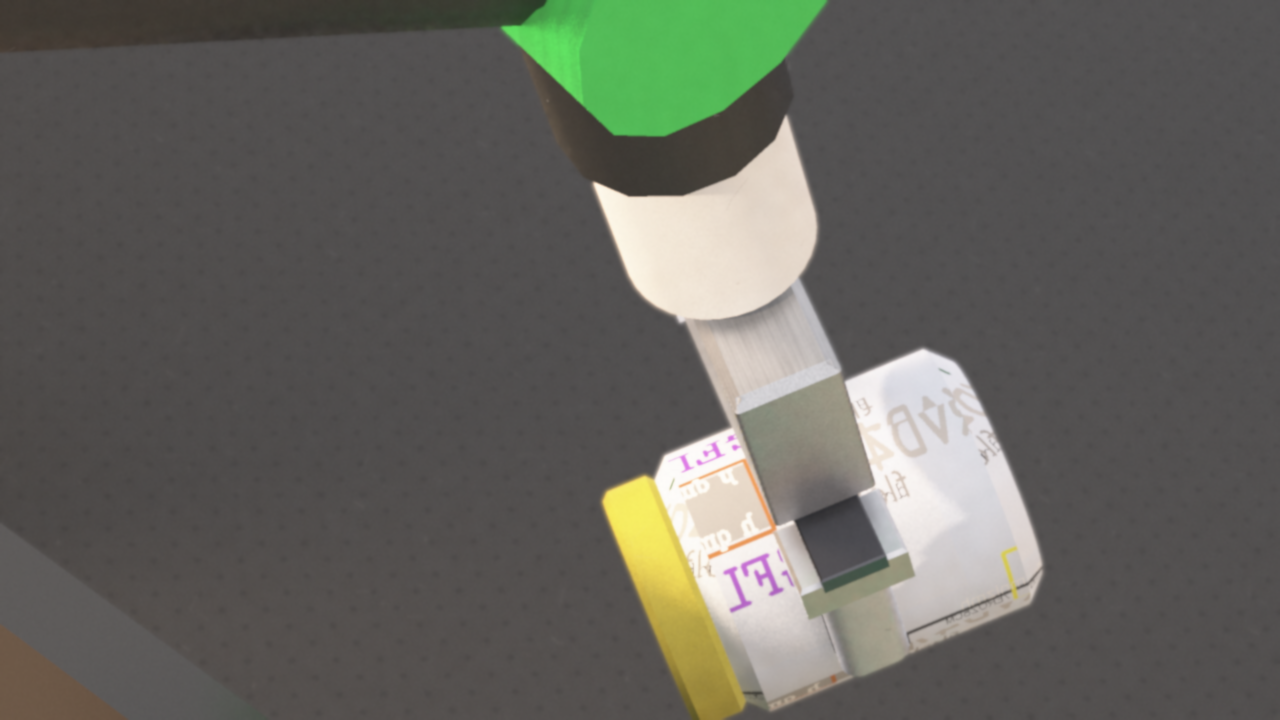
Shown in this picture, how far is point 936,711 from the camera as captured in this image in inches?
84.89

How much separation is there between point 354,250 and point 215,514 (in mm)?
283

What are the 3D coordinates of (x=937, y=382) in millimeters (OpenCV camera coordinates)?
(78, 6, 838)

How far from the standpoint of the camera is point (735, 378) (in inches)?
28.69

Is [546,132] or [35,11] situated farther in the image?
[546,132]

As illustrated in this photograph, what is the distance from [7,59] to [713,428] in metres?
0.631

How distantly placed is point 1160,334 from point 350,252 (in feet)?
2.024

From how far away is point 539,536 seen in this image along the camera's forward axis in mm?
2214

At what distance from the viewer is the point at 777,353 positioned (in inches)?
28.74

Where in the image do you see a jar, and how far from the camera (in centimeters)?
[742, 578], 82.4 centimeters

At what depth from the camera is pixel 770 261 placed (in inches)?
28.53

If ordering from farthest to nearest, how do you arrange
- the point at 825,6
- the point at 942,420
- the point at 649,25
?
the point at 825,6 → the point at 942,420 → the point at 649,25

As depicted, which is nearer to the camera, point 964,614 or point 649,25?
point 649,25

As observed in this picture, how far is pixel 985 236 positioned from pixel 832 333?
177mm

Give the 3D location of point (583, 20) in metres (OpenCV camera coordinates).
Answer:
(-0.011, -0.064, 0.609)

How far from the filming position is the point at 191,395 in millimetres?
2259

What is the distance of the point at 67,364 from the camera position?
7.423 feet

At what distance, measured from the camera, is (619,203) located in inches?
27.86
